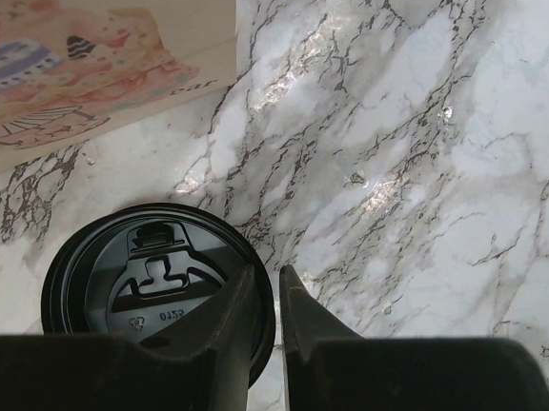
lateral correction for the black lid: Left by 5.3 centimetres
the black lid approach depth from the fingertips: 0.8 centimetres
